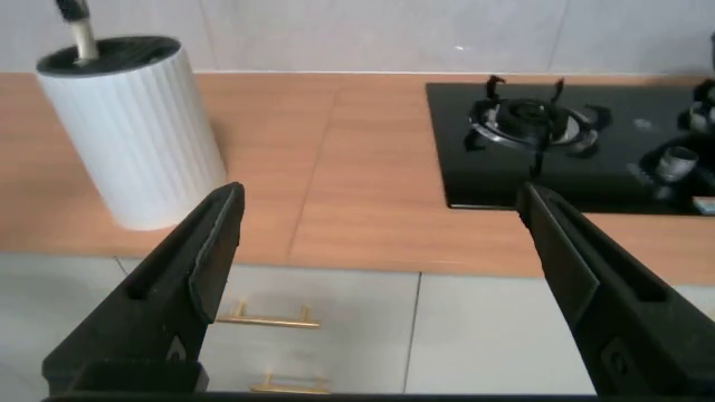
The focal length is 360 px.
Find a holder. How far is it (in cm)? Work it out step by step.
Pixel: (133, 123)
Edges: (80, 156), (198, 93)
Span in the image = sqrt((198 - 80)^2 + (156 - 93)^2) = 134 px
True span ≈ 14.2 cm
Depth = focal length * true span / span in the image = 360 * 14.2 / 134 = 38.1 cm
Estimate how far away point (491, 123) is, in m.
0.623
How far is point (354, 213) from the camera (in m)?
0.461
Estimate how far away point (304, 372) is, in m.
0.626
